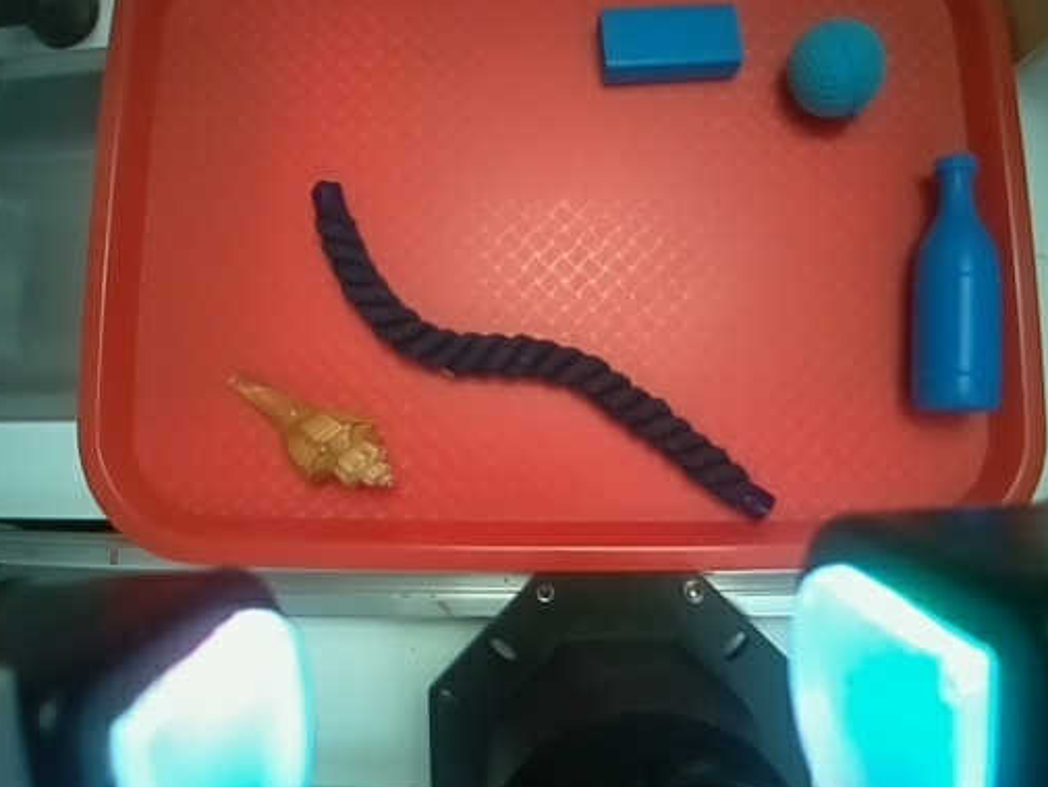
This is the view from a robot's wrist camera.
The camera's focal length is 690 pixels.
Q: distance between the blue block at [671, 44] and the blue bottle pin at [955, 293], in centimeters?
15.9 cm.
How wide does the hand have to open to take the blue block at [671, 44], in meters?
0.032 m.
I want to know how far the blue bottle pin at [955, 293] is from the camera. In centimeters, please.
27.5 cm.
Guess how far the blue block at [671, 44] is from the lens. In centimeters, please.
29.0 cm.
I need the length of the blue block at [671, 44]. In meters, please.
0.061 m.
